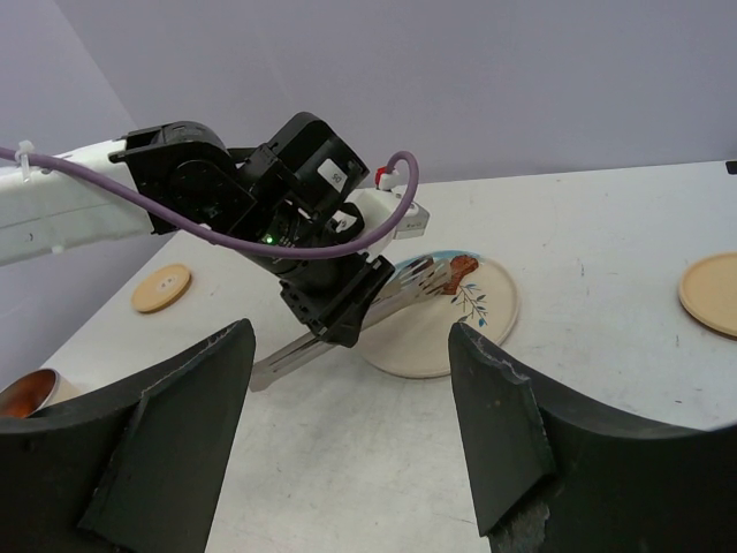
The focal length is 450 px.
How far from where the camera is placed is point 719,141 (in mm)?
596

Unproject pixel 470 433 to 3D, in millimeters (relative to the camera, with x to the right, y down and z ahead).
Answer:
(27, 40, 121)

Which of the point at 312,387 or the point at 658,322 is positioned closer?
the point at 658,322

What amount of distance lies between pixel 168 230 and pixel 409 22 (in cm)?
50.6

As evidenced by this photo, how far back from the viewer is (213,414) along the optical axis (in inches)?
4.43

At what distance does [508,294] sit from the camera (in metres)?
0.536

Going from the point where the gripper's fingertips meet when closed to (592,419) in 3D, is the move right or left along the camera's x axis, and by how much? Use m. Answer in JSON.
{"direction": "right", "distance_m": 0.042}

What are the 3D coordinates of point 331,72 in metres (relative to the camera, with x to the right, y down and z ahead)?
(-0.062, -0.345, 0.733)

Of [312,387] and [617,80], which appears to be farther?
[617,80]

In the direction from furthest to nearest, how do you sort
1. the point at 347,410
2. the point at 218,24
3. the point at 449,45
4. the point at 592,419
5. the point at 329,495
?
the point at 218,24, the point at 449,45, the point at 347,410, the point at 329,495, the point at 592,419

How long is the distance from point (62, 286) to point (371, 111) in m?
0.655

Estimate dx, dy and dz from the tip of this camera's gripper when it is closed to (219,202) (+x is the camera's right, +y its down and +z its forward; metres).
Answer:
(-0.098, -0.073, 0.165)

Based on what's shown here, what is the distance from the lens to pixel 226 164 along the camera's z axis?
1.009 feet

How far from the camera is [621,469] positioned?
50mm

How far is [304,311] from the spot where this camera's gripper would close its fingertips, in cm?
28.6

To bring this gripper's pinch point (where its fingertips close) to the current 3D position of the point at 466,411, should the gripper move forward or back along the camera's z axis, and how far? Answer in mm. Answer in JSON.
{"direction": "back", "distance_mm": 24}

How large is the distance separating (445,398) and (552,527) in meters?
0.404

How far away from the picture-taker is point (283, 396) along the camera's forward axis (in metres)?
0.536

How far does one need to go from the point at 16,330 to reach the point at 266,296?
46.2 cm

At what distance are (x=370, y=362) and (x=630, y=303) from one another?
0.950 ft

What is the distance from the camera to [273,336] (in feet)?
2.048

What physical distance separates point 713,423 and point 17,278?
38.95 inches

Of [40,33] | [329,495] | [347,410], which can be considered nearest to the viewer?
[329,495]

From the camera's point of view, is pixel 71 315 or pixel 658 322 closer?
pixel 658 322

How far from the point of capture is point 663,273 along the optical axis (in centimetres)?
49.4

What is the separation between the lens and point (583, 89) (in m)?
0.615

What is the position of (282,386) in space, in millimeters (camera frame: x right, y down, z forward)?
(-105, 125, 549)
